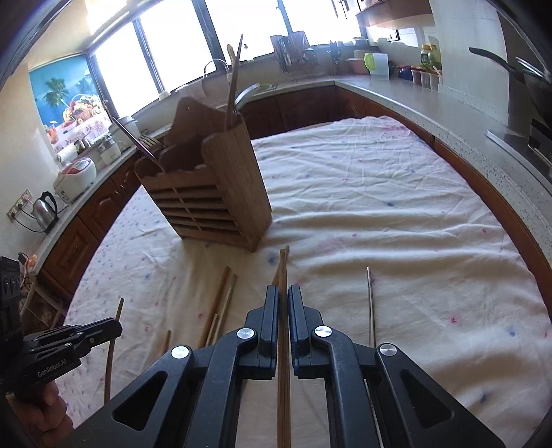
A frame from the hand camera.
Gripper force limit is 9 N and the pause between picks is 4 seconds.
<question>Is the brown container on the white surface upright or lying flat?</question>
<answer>Upright</answer>
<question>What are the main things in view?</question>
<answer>There is a white-covered table with several thin sticks on it, a brown holder with sticks in it, a kettle, a kitchen counter, windows and a black gripper.</answer>
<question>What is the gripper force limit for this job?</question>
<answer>The gripper force limit is 9 N.</answer>
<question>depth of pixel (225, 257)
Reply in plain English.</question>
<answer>Looks like 9.9 inches.</answer>
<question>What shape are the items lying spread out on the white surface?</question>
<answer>Long, thin sticks</answer>
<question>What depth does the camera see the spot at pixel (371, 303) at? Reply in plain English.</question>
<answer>The spot at pixel (371, 303) sits about 6.5 inches away.</answer>
